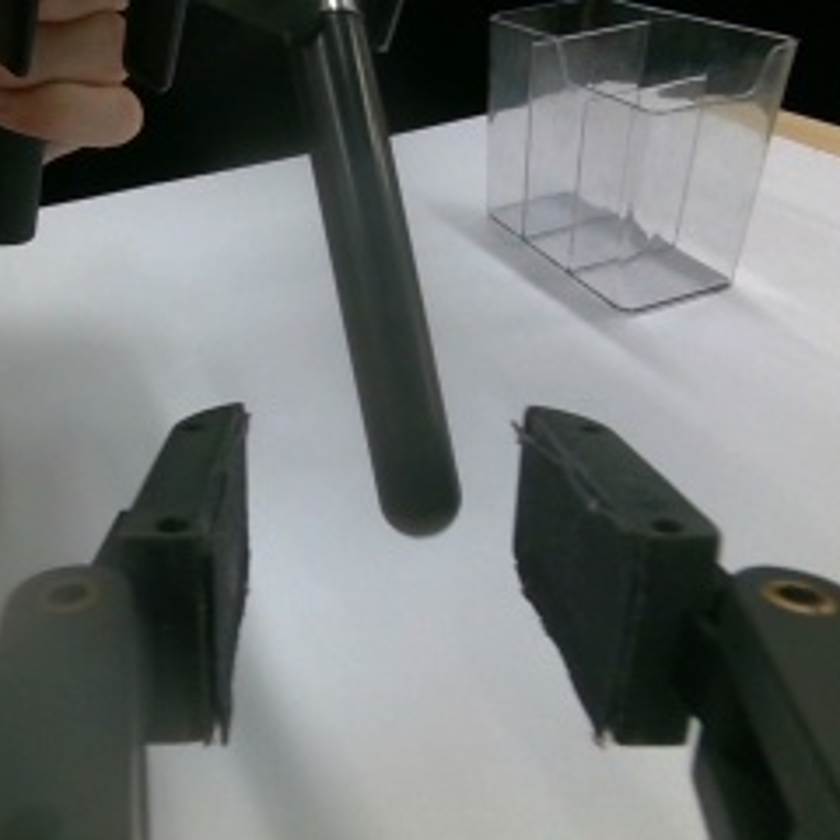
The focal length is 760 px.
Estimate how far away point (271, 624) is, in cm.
21.8
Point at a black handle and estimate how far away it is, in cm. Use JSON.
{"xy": [372, 316], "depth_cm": 10.5}
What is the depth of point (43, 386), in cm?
33.2
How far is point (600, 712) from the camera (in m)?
0.077
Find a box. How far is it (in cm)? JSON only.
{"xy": [635, 148], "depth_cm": 28.7}
